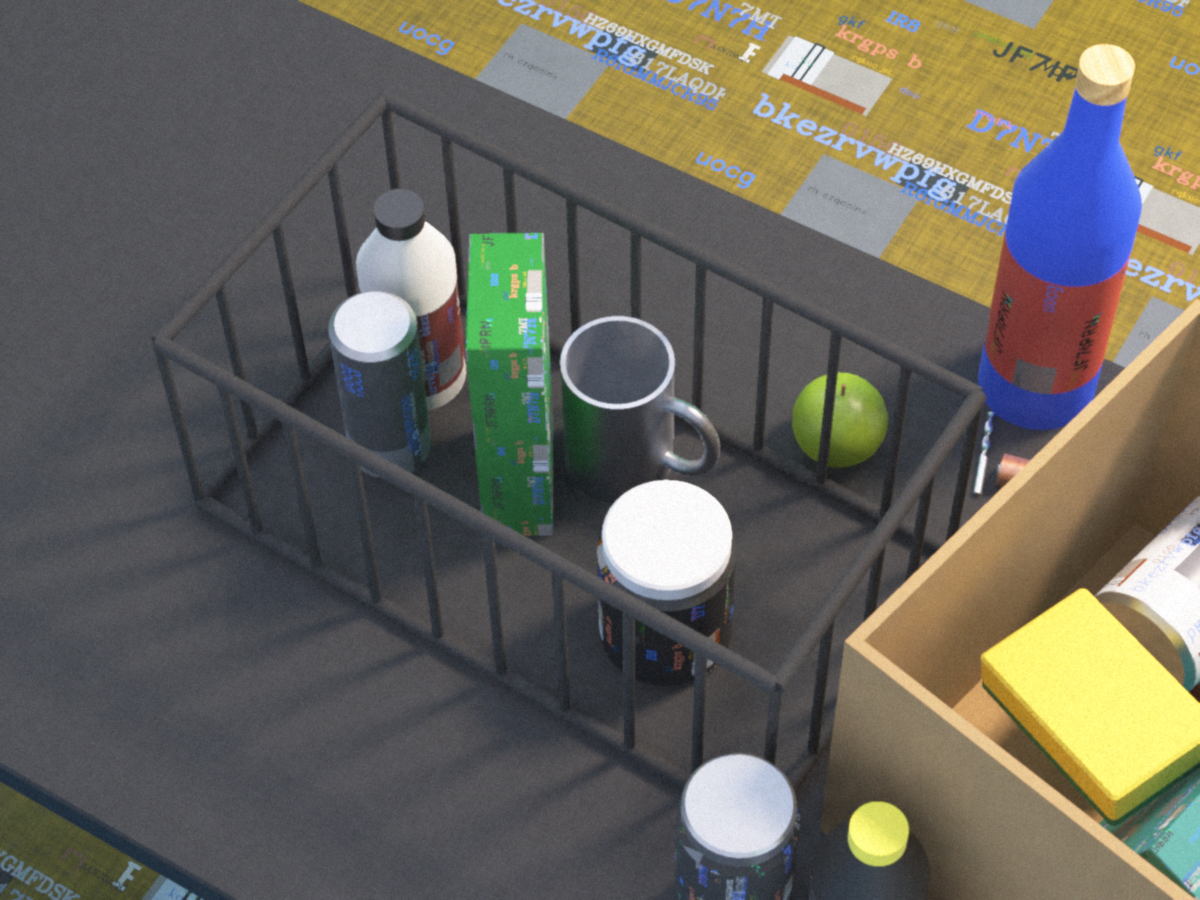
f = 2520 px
The distance between the lens and the sponge located at (1096, 705) is 4.4 ft.
The distance between the lens and the bottle located at (1064, 257) is 4.8 ft.
The distance between the lens and the surface at (379, 237) is 5.0 ft.
